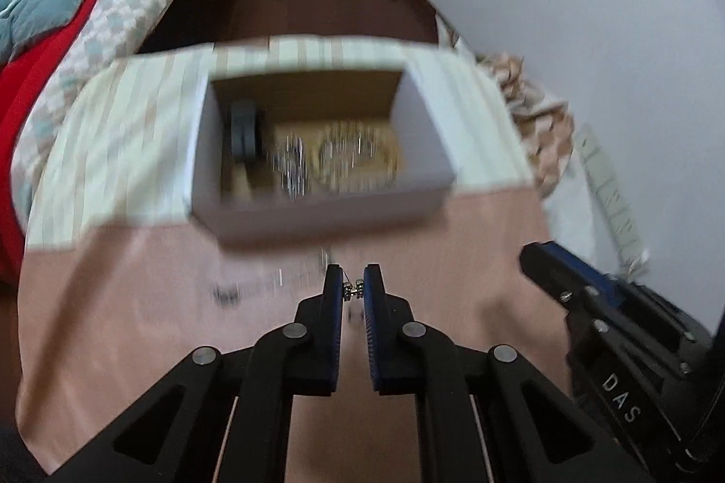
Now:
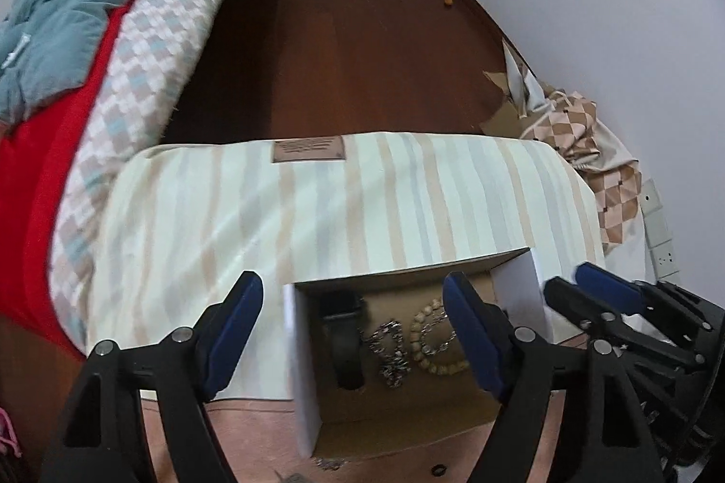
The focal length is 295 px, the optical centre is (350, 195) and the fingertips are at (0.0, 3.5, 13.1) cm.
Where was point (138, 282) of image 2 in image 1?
[88, 141]
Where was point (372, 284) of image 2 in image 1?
[280, 104]
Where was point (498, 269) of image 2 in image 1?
[393, 109]
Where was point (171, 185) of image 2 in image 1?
[132, 76]
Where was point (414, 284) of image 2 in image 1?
[318, 116]
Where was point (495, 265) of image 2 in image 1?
[388, 102]
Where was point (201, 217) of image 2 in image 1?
[151, 89]
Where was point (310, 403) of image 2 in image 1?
[213, 185]
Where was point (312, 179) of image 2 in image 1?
[241, 59]
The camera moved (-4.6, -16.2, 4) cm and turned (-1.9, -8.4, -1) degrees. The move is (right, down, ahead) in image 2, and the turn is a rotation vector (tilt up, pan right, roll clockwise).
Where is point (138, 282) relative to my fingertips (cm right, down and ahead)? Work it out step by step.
In image 1: (88, 141)
Lens distortion: too large to triangulate
Depth ~ 23.0 cm
Right of the camera ~ -21.3 cm
Down from the camera ~ 8.8 cm
From the fingertips = (right, down, depth) - fingertips = (-21.3, 8.8, 23.0) - (0.0, 3.5, 13.1) = (-21.3, 5.3, 9.9) cm
Between the fingers? no
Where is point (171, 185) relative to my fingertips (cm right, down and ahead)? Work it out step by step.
In image 1: (132, 76)
Lens distortion: too large to triangulate
Depth ~ 28.0 cm
Right of the camera ~ -19.5 cm
Down from the camera ~ -1.1 cm
From the fingertips = (right, down, depth) - fingertips = (-19.5, -1.1, 28.0) - (0.0, 3.5, 13.1) = (-19.5, -4.6, 14.9) cm
Between the fingers? no
